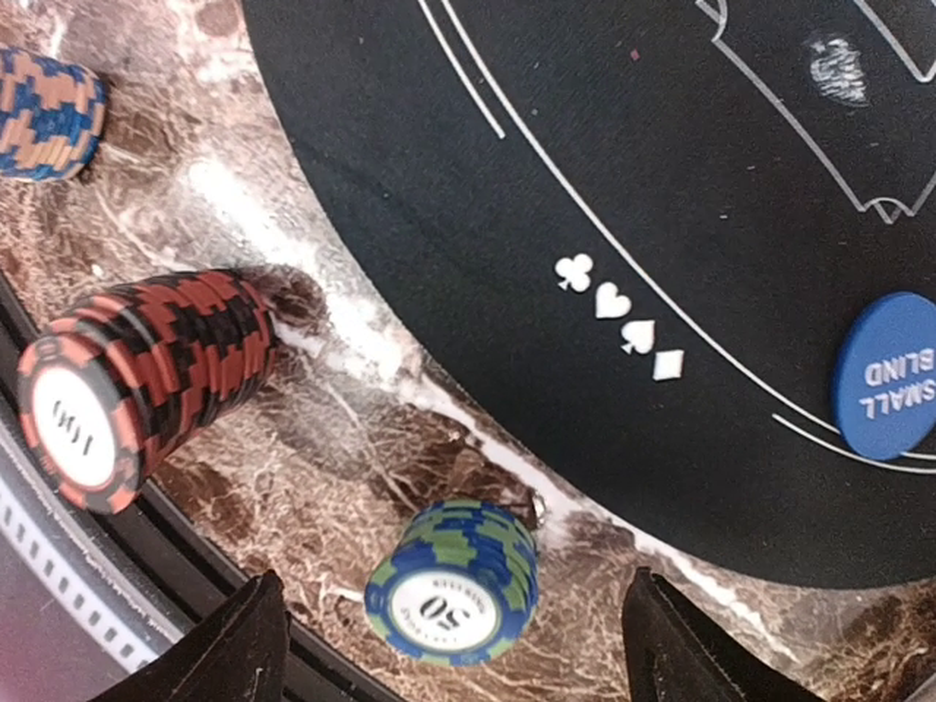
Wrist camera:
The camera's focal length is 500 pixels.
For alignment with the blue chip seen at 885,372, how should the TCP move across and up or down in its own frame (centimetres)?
It's 11.7 centimetres right and 3.8 centimetres up in the gripper's frame.
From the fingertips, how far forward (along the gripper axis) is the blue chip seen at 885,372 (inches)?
I'd say 1.1 inches.
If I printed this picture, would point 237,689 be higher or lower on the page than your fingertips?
In the picture, point 237,689 appears lower than the fingertips.
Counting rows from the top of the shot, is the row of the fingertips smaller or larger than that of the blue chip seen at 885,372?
The row number is larger for the fingertips.
